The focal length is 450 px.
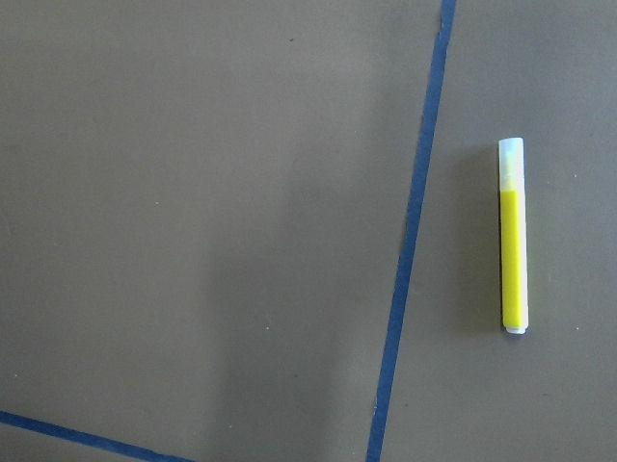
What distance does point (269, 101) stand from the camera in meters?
0.337

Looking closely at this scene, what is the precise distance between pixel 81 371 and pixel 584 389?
37.8 centimetres

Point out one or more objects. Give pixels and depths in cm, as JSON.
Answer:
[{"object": "yellow pen", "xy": [513, 237], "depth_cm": 30.3}]

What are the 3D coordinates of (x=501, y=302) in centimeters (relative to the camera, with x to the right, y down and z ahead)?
(13.4, 5.1, 31.2)

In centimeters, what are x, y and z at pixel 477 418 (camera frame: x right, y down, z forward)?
(11.9, 13.4, 31.5)

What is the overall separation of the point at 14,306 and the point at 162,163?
17.6 cm

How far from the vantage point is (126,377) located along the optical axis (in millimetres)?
355

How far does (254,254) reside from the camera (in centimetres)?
33.9

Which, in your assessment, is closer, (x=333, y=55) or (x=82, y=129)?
(x=333, y=55)

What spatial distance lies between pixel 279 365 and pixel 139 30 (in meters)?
0.285

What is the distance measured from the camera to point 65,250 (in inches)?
14.32

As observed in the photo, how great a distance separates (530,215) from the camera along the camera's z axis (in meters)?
0.309

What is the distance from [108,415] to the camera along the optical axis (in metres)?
0.358

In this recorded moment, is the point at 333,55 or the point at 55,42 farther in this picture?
the point at 55,42

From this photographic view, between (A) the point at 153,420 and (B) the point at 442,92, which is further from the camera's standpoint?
(A) the point at 153,420

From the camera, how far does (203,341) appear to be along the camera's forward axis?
0.346 m

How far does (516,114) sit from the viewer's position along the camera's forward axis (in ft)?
1.018

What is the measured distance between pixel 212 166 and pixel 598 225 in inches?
10.96
